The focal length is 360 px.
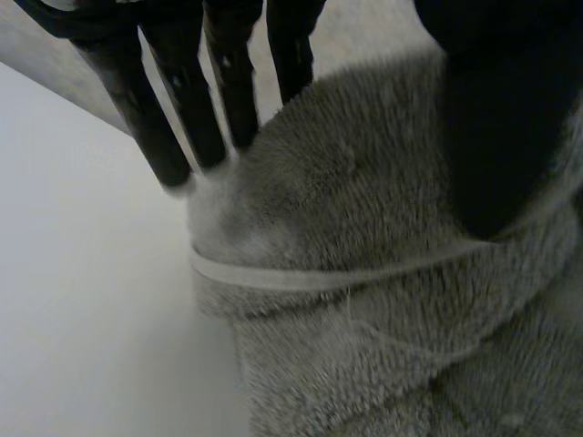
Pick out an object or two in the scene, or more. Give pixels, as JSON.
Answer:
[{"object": "grey towel", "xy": [364, 274]}]

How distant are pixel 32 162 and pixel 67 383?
233mm

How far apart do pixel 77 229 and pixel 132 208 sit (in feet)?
0.208

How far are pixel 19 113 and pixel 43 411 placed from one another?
333mm

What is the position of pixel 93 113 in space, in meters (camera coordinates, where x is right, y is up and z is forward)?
(-0.274, 0.149, 0.489)

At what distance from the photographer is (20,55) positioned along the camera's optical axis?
0.460 meters

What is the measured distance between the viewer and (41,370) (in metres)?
0.267

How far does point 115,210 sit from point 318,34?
1.132 ft

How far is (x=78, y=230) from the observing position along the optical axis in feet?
1.156

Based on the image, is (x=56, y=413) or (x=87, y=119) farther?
(x=87, y=119)

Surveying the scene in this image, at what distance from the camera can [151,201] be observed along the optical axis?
427 millimetres

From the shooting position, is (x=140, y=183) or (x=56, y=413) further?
(x=140, y=183)

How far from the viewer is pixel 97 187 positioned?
0.394m

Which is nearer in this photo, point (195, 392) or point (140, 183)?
point (195, 392)

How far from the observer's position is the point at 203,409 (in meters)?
0.319

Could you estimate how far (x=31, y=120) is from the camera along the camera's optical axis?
41.0 centimetres

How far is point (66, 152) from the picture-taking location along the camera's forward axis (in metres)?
0.404

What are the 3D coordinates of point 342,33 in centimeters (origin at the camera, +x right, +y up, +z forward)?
(6.8, 25.7, 48.5)
